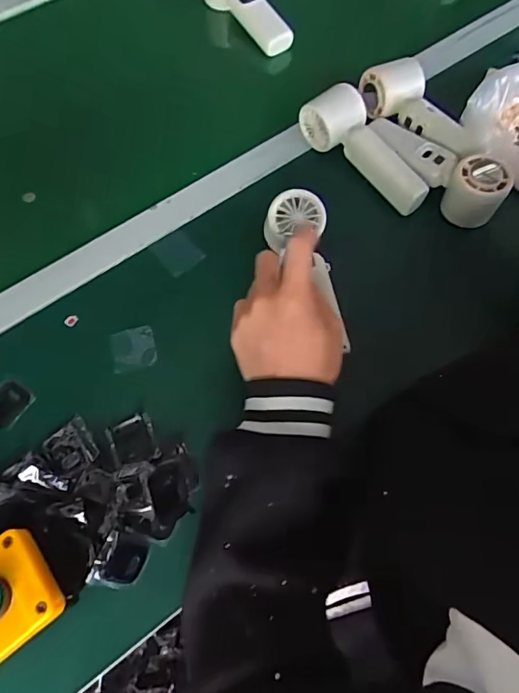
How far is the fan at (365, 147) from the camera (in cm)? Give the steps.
Opposite edges: (317, 95), (406, 215)
Actual span ≈ 16.4 cm
Span in pixels = √((406 − 317)² + (215 − 95)²) = 149 px
Focal length ≈ 460 px
Distance from the camera = focal length × actual span / span in pixels = 460 × 16.4 / 149 = 50.6 cm
